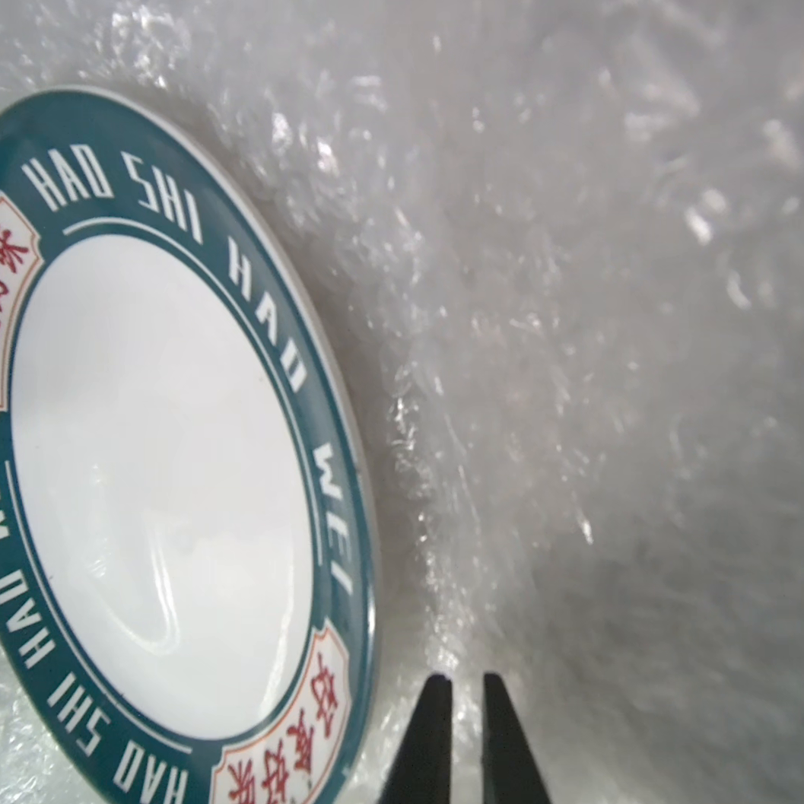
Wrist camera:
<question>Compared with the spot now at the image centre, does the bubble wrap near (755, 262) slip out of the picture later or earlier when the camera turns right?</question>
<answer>Later</answer>
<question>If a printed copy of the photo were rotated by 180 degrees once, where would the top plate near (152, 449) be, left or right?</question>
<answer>Right</answer>
